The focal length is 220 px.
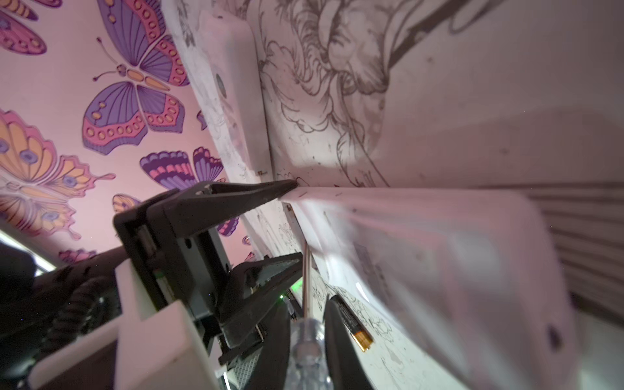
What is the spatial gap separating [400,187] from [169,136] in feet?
1.713

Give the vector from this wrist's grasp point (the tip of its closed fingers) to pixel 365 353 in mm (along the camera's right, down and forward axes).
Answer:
(54, 87, 103)

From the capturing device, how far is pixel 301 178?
15.4 centimetres

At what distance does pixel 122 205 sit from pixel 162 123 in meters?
0.197

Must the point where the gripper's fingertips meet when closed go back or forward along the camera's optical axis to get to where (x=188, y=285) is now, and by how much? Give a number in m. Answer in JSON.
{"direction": "forward", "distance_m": 0.035}

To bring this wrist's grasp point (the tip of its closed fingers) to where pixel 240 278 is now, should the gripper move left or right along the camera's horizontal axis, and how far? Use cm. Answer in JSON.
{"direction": "left", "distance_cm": 5.3}

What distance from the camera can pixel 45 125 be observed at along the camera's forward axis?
36.0 cm

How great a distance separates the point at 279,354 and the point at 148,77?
505 mm

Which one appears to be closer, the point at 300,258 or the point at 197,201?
the point at 197,201

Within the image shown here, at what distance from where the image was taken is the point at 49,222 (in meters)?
0.422

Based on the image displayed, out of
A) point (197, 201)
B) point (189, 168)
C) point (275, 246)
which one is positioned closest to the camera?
point (197, 201)

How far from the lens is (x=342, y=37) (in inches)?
2.87

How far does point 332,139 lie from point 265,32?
0.064 m

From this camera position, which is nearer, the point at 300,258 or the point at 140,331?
the point at 140,331

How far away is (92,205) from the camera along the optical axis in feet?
1.472

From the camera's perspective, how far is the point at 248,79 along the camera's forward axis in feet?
0.452

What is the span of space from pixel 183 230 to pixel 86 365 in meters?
0.067

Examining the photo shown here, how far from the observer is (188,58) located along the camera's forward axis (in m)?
0.302

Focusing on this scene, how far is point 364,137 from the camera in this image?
0.084m

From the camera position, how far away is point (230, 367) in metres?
0.351

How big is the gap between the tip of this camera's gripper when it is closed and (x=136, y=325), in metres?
0.061

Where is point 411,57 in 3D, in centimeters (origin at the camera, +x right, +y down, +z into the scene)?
(2.7, -3.2, 5.7)

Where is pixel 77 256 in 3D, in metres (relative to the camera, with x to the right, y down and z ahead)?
(-0.499, 0.137, 0.477)

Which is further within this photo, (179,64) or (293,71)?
(179,64)

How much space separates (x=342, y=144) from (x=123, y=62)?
47.3 cm

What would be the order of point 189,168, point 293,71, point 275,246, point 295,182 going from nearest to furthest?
point 293,71
point 295,182
point 275,246
point 189,168

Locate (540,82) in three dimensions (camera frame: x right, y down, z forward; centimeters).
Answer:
(4.3, -1.8, 4.0)
